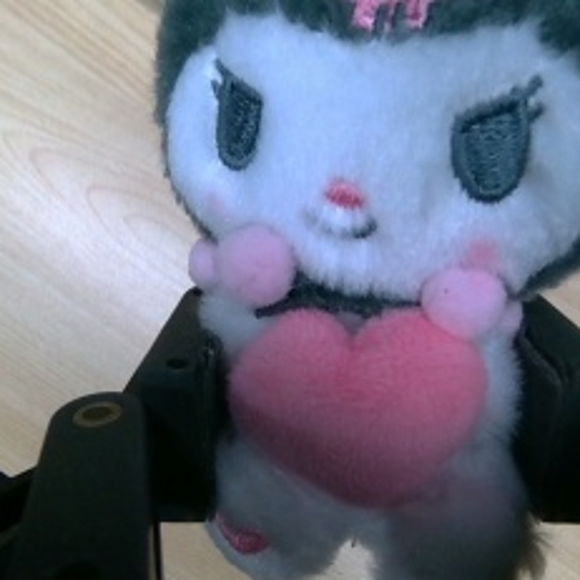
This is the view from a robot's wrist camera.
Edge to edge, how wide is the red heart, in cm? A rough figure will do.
Around 3 centimetres across.
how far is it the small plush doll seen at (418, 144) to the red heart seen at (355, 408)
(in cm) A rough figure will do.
Looks like 3 centimetres.
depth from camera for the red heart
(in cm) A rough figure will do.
Around 7 centimetres.
